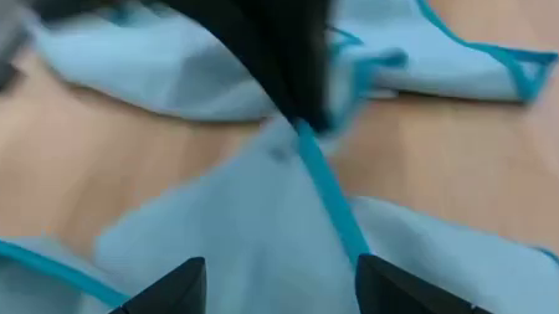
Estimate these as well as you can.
left or right of the jaws: the blue hem at (511, 57) right
distance camera the blue hem at (511, 57)
Measure in centimeters. 21.9
